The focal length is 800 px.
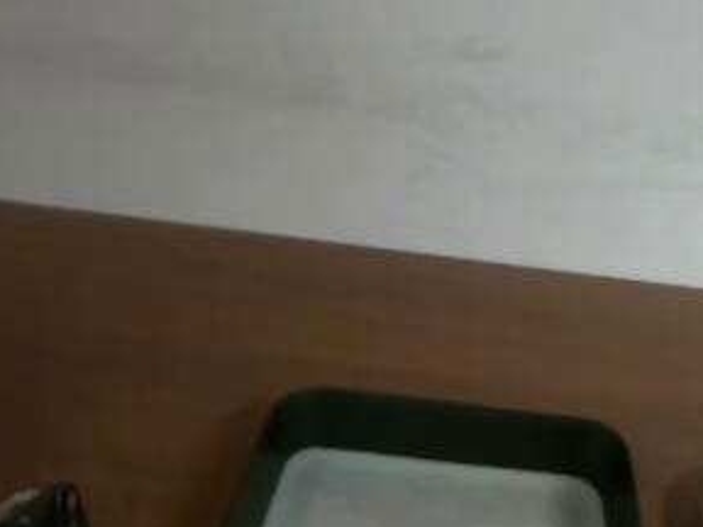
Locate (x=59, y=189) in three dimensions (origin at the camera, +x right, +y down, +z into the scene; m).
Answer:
(-0.231, -0.061, 0.684)

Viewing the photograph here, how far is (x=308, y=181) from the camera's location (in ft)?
2.082

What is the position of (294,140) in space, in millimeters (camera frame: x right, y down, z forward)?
(-41, -95, 619)

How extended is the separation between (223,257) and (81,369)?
15.2cm

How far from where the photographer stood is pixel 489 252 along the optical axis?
63.4cm

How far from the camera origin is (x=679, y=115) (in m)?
0.544

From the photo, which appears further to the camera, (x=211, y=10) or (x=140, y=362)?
(x=211, y=10)

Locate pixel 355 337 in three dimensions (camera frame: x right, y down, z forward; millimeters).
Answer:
(5, 50, 547)

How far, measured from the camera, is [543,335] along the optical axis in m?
0.552

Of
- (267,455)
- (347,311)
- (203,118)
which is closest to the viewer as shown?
(267,455)

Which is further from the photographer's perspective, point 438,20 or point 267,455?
point 438,20

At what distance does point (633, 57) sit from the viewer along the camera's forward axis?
0.531 m

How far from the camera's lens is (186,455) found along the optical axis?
455 millimetres

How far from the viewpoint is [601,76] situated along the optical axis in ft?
1.780

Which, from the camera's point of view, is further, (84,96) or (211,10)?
(84,96)

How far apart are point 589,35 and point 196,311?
0.334 metres

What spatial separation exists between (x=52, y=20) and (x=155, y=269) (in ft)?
0.642

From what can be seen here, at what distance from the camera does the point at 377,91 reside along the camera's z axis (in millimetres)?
586

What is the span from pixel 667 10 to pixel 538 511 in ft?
1.119

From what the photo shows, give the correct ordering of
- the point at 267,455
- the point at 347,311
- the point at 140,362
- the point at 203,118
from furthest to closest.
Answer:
the point at 203,118
the point at 347,311
the point at 140,362
the point at 267,455

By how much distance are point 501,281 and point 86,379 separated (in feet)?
0.977

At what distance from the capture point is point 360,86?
0.586 m

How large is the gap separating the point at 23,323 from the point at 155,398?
123mm
